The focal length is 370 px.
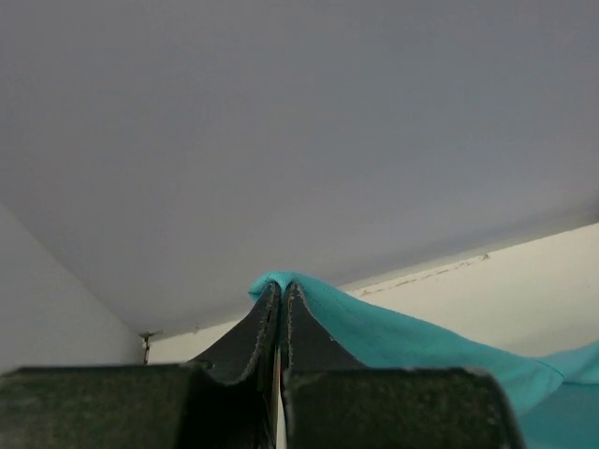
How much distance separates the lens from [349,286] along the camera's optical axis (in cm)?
69.3

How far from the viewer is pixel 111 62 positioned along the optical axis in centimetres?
38.1

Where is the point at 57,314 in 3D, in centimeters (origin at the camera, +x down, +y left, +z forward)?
(12.6, 35.9, 52.2)

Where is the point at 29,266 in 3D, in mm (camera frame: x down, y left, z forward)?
(53, 376, 492)

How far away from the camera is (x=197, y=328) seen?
0.702m

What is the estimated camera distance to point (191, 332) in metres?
0.699

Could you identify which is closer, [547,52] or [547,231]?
[547,52]

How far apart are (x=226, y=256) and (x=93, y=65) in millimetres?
325

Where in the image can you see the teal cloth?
(393, 332)

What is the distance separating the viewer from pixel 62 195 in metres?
0.475

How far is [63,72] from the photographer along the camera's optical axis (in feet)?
1.246

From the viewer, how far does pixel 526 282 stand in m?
0.620

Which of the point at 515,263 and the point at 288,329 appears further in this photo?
the point at 515,263

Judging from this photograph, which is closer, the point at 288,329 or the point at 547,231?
the point at 288,329

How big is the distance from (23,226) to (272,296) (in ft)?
1.728

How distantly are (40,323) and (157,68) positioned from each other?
37.2 centimetres

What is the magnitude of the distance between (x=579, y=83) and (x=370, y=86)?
0.305 meters

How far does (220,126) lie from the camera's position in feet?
1.476
